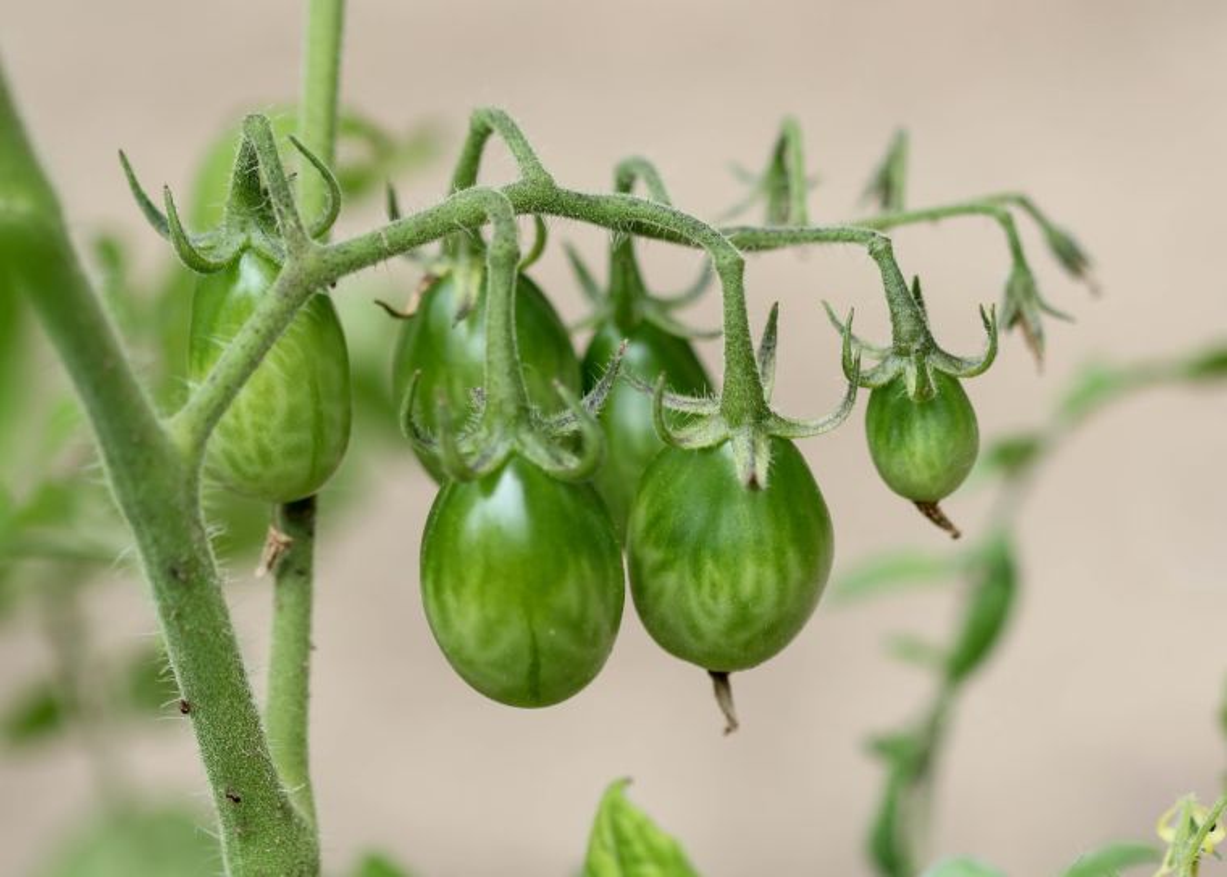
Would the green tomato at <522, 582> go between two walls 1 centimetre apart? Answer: No.
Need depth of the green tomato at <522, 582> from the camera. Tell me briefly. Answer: Its depth is about 36.6 centimetres.
